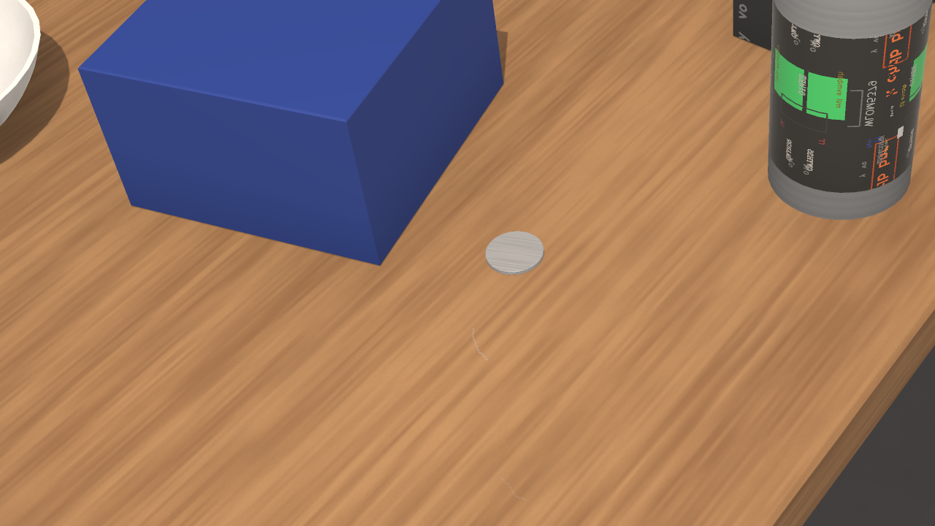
Less than 30 cm between the lens and the surface at column 740, row 55? Write 1 for yes and 0 for no.

0

What is the distance between the camera and the coin near column 514, row 253?

~58.3 cm.

Is the box near column 294, row 112 less than 83 cm out from the lens? Write 1 for yes and 0 for no.

1

Measure the straight-line distance from the surface at column 56, row 468 to the box near column 294, row 112.

~16.3 cm.

What's the straight distance from the coin near column 514, row 253 over to the surface at column 147, row 312?

~15.5 cm.

the surface at column 571, row 33 further than 100 cm from cam
Write 1 for yes and 0 for no.

0

In this picture, how far from the camera is the surface at column 871, row 33?

~51.2 cm.

